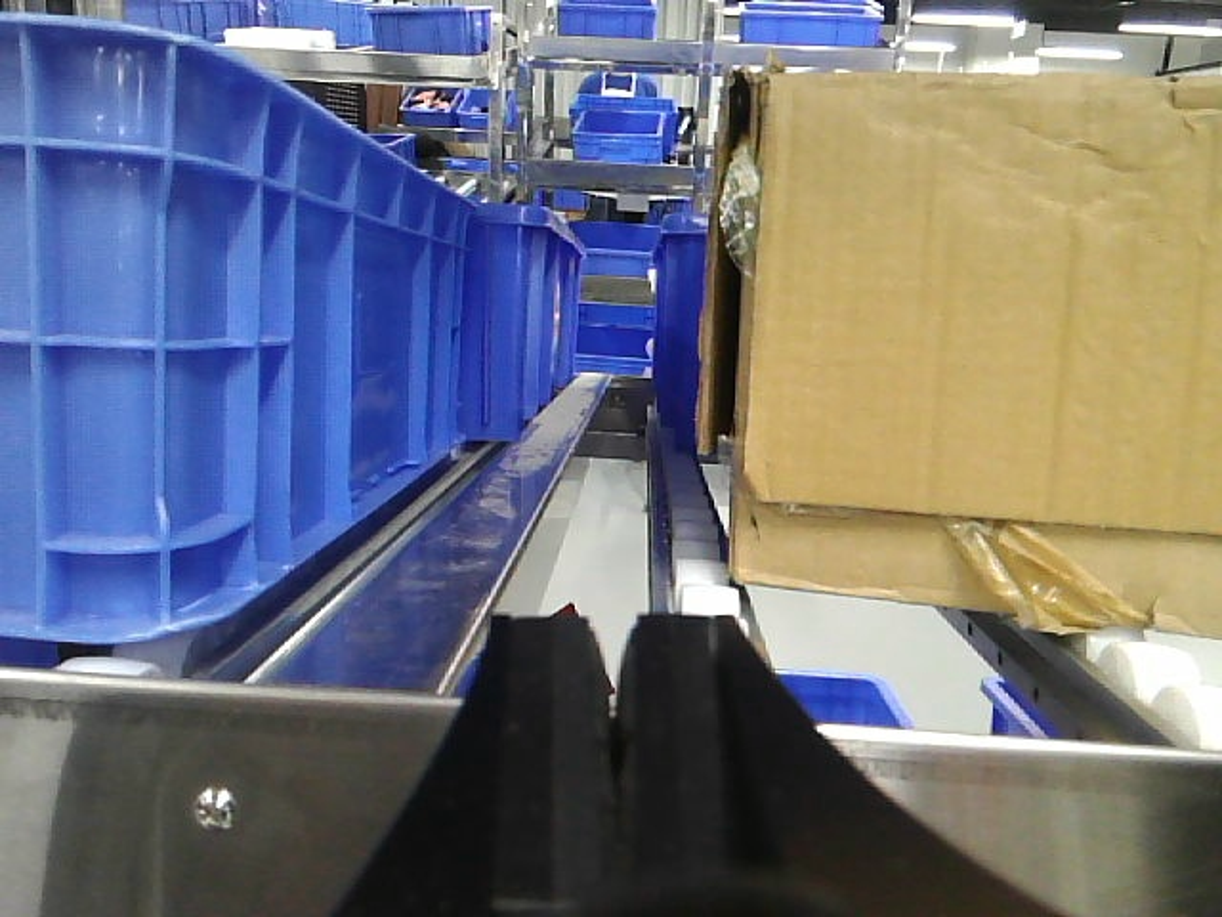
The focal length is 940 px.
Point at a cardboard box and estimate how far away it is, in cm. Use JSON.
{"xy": [974, 325], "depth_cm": 32.9}
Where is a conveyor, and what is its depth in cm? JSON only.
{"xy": [243, 784], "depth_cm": 18.9}
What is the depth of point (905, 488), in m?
0.34
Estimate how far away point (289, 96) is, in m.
0.29
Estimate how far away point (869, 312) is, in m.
0.33
